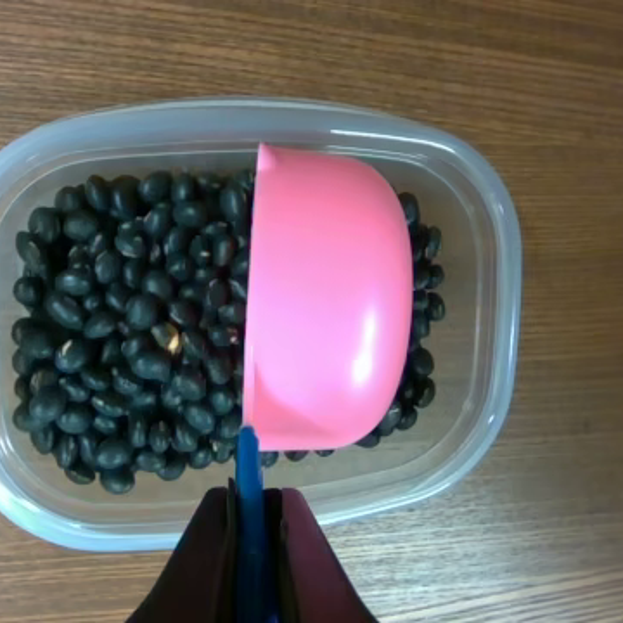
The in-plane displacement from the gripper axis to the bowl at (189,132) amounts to 0.017 m left and 0.053 m up.
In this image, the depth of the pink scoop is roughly 0.115 m.
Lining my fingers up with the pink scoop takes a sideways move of 0.015 m right.
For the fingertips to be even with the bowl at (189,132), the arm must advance 0.075 m.
